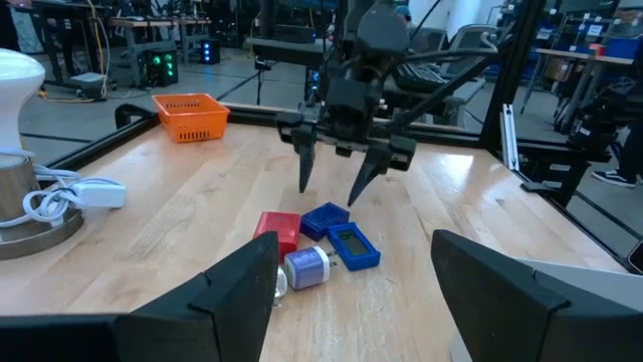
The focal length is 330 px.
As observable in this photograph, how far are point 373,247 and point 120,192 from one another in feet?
1.010

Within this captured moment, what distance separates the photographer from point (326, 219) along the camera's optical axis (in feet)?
1.279

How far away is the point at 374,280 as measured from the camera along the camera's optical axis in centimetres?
32.9

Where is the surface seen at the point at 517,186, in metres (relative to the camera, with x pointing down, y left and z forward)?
(0.004, -0.349, 0.582)

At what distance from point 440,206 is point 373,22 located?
0.273 metres

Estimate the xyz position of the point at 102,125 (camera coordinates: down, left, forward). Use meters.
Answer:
(-0.569, 2.125, 3.096)

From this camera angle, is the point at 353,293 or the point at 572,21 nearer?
the point at 353,293

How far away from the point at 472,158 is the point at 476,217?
0.269m

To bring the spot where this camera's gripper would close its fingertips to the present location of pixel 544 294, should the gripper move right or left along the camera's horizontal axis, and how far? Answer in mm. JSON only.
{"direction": "right", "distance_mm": 33}

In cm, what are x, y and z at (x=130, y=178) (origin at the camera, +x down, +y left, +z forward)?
(-0.9, 28.2, 46.9)

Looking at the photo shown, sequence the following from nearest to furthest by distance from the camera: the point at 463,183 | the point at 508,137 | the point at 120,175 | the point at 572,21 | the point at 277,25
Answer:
the point at 120,175
the point at 463,183
the point at 508,137
the point at 277,25
the point at 572,21

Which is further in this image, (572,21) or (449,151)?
(572,21)

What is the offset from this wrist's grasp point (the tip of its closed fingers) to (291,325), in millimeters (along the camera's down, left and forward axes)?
(99, 37, 162)

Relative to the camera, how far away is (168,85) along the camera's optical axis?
415.7 cm

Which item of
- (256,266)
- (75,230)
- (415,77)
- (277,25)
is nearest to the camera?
(256,266)

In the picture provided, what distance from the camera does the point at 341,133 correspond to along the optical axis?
15.52 inches

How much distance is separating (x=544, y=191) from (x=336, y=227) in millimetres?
411

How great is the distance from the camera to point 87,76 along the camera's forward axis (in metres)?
3.760

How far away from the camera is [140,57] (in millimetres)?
4017

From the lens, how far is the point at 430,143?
0.755 m

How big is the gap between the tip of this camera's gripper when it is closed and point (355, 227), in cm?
27.6

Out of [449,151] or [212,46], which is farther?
[212,46]

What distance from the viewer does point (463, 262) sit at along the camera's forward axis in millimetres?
85

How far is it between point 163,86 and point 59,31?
3.700 ft

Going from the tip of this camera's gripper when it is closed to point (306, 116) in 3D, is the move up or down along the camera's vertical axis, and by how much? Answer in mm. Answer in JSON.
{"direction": "up", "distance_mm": 108}

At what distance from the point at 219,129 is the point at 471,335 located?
2.043 feet

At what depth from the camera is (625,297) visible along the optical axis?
9.72 inches
